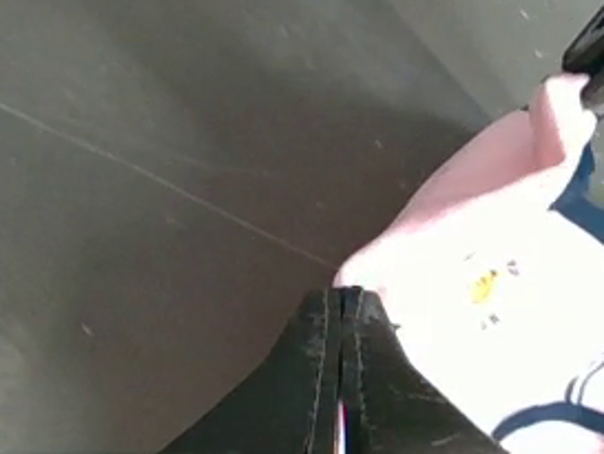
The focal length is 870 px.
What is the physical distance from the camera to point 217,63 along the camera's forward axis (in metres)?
0.241

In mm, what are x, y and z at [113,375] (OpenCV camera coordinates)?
(-51, 40, 238)

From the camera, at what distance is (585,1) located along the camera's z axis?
30.6 cm

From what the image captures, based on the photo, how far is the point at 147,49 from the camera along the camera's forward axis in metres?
0.231

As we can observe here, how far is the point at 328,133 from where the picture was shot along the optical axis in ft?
0.856

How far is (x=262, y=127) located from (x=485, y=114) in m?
0.084

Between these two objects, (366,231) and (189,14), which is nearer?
(189,14)

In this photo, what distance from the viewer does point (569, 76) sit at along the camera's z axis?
18.1 centimetres

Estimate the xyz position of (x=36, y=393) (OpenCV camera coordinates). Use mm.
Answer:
(-69, 43, 228)

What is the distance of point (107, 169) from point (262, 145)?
46 millimetres

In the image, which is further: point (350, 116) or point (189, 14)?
point (350, 116)

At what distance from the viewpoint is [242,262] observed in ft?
0.827

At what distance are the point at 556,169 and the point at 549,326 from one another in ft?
0.408

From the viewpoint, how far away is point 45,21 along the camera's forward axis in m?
0.217

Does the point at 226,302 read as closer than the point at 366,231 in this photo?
Yes

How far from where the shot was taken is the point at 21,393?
0.741 feet

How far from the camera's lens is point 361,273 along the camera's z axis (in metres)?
0.162

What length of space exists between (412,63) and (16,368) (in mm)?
148

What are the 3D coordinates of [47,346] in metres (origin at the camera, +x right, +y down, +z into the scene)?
(-0.066, 0.031, 0.228)

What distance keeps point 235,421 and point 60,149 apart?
15.0 cm
